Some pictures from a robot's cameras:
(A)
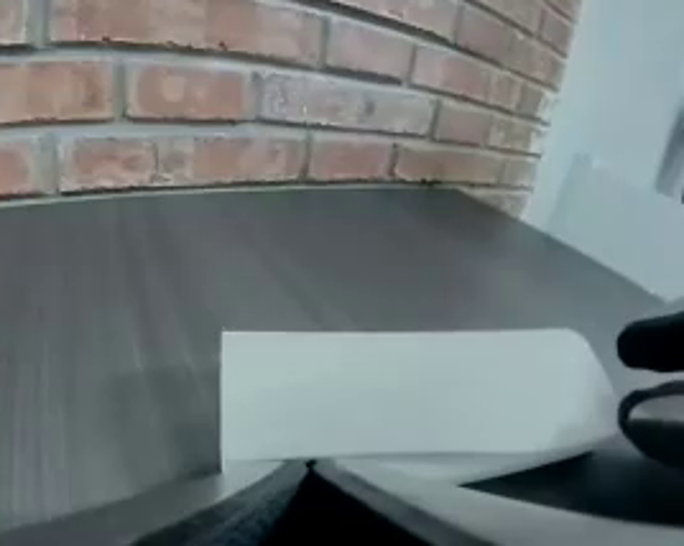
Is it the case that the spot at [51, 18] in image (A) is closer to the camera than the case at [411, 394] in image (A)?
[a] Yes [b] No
b
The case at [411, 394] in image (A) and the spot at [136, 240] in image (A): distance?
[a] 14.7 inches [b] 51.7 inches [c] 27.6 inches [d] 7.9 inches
d
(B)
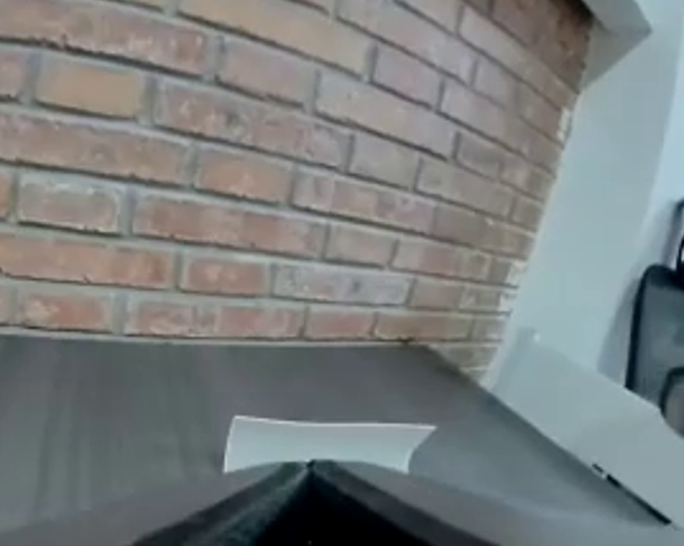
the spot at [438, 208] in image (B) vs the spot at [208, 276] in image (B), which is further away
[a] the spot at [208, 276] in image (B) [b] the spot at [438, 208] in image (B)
b
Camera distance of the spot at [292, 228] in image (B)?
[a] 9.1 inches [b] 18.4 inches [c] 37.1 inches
b
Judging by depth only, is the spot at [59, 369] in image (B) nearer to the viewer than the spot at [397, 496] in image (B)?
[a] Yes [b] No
b
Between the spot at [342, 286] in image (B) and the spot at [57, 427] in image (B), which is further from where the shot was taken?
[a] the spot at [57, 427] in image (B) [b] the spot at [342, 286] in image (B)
b
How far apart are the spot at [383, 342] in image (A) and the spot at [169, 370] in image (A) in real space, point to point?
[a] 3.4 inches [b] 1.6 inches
a
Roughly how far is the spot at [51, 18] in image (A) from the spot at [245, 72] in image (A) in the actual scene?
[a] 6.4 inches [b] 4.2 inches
a
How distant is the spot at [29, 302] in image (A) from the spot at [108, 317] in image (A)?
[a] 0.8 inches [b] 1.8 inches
b
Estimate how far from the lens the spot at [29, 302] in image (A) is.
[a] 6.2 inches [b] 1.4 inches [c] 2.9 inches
a
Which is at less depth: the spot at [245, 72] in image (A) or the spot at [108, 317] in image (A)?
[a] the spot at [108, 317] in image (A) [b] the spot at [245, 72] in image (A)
a
